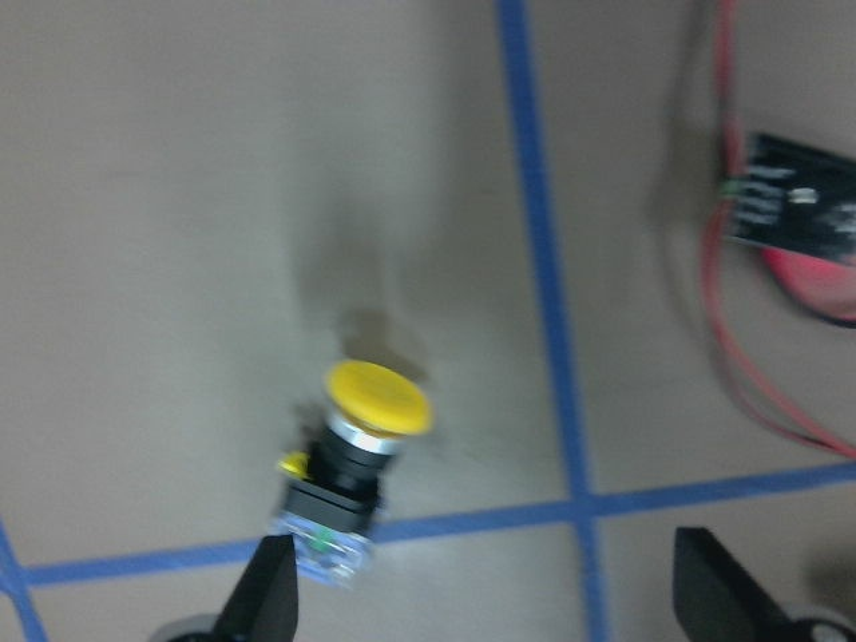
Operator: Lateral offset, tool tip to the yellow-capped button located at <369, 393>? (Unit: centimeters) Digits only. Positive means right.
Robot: -3.6
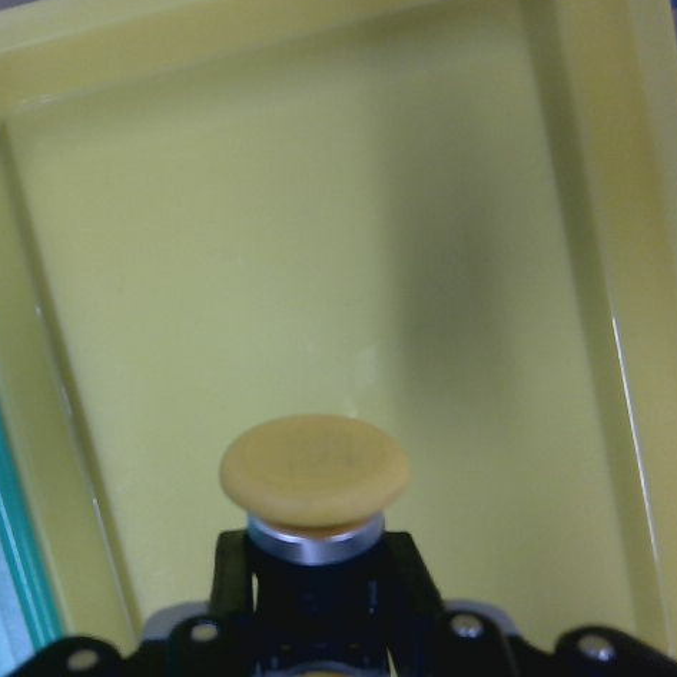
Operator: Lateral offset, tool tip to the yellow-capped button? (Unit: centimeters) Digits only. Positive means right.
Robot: -0.3
